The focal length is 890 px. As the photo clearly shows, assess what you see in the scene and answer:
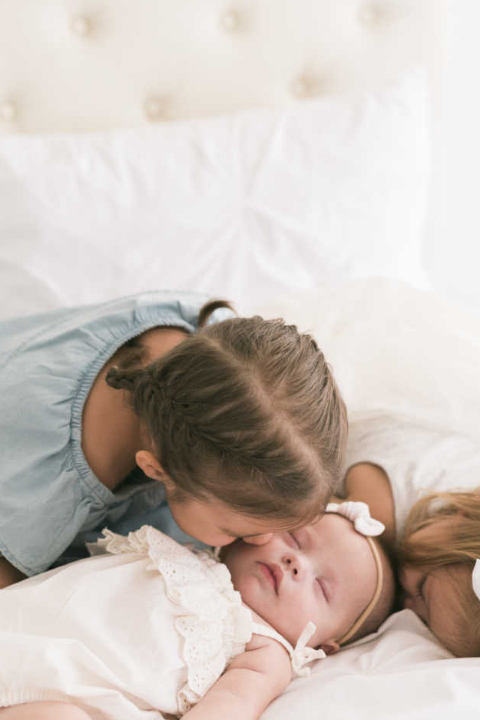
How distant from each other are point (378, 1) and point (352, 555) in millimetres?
1263

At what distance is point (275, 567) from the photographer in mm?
1121

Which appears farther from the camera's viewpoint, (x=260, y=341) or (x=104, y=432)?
(x=104, y=432)

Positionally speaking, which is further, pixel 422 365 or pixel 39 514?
pixel 422 365

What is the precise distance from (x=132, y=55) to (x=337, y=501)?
1.01 metres

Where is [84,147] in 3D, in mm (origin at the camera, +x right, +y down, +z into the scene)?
(-290, -395, 1694)

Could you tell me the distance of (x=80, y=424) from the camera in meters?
1.11

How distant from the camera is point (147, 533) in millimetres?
1059

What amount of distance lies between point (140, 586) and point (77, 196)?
0.84m

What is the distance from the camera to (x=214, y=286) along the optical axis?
1642mm

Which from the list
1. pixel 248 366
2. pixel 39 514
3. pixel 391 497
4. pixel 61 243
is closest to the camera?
pixel 248 366

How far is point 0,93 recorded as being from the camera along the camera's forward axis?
5.75ft

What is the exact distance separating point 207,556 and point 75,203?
77 cm

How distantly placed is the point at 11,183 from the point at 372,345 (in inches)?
27.8

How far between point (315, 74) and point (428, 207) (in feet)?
1.63

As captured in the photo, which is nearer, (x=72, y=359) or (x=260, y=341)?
(x=260, y=341)

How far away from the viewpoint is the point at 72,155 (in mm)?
1673

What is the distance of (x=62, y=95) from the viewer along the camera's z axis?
1.78 metres

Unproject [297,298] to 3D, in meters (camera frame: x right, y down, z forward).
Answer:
(0.10, -0.10, 1.52)

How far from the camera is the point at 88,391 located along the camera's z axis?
1128 mm

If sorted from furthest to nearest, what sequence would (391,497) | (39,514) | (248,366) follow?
(391,497)
(39,514)
(248,366)

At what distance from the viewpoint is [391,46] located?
193 centimetres

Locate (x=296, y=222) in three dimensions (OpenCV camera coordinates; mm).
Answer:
(106, -257, 1694)
